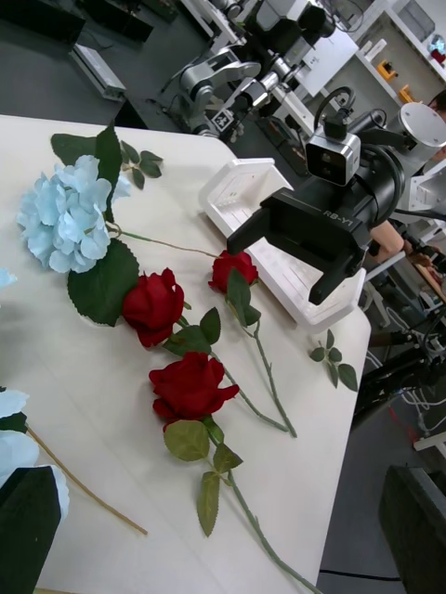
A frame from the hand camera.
point-to-point distance the point at column 143, row 452–the point at column 375, row 448 (feet) = 7.7
depth separation the point at column 143, row 452 to the point at column 412, row 71 (feet) = 13.6
camera-to-point at column 134, row 118 distance (feet) = 7.3
the point at column 134, row 118–the point at column 82, row 510 distance (feet) = 7.7
deeper object, the point at column 167, row 119 vs the point at column 260, row 262 = point at column 167, row 119
the point at column 82, row 510 camera range (feet) = 1.0
